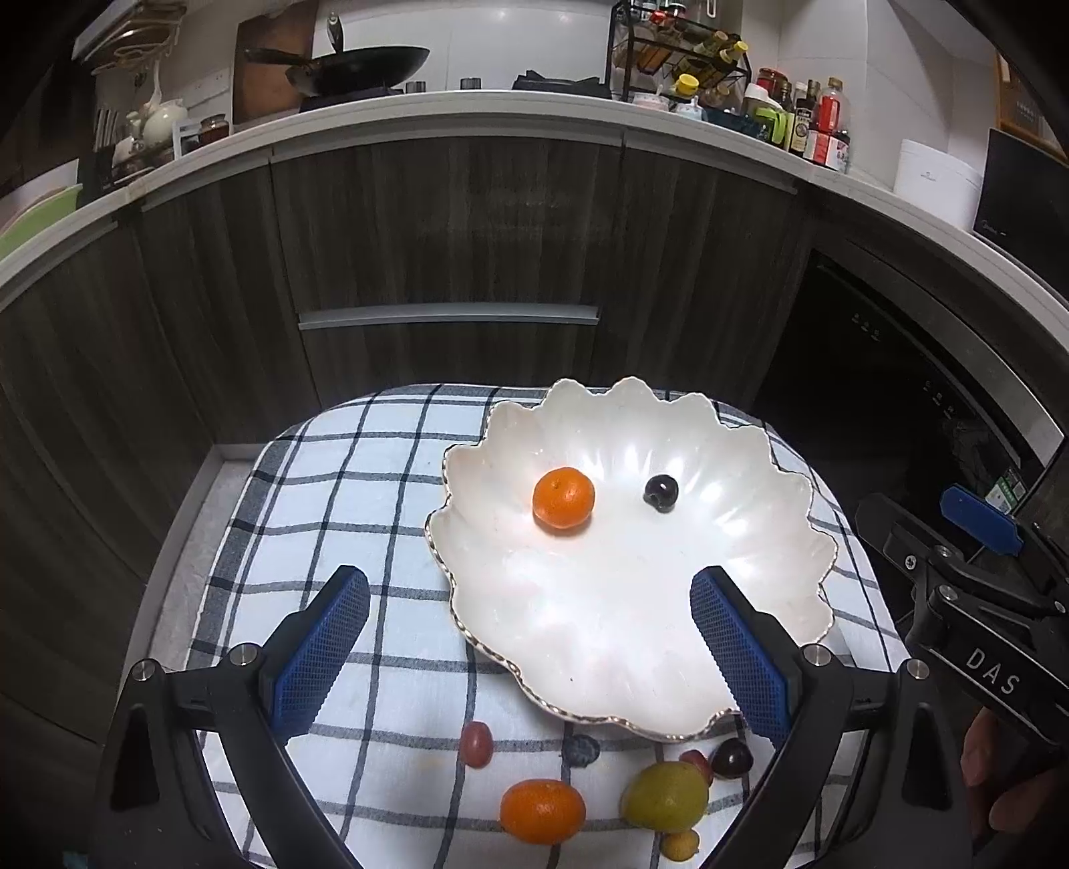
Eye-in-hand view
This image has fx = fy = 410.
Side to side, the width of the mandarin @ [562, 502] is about 45mm.
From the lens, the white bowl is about 261mm away.
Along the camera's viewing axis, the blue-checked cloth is 325mm out.
